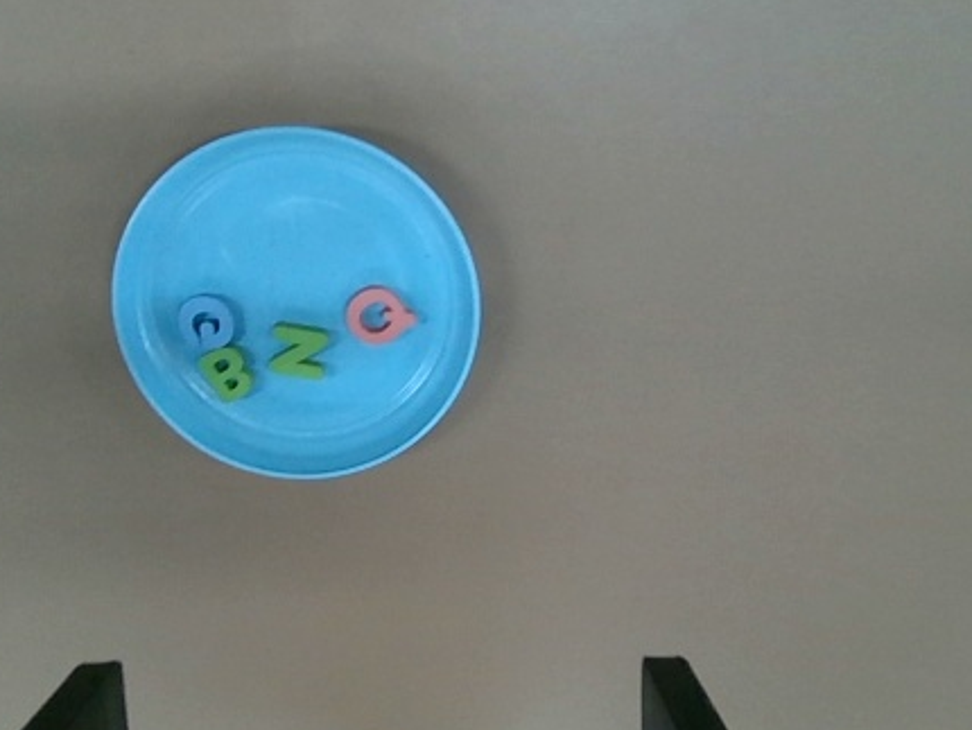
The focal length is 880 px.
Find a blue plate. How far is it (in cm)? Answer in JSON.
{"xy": [297, 294], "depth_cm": 49.1}
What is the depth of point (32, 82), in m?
0.459
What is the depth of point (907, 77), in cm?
45.5
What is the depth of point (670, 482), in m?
0.533
